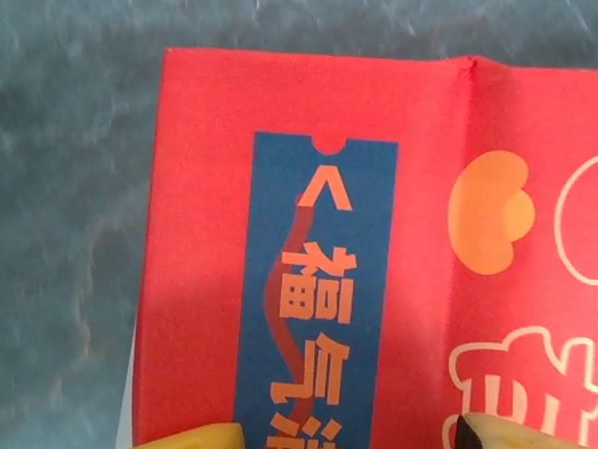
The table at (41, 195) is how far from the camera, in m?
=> about 0.185 meters
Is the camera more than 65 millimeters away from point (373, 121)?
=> yes
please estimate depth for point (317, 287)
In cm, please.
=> about 9.4 centimeters
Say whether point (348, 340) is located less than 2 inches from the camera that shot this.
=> no
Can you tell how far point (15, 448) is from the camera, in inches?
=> about 6.8 inches
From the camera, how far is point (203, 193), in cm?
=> about 9.5 centimeters
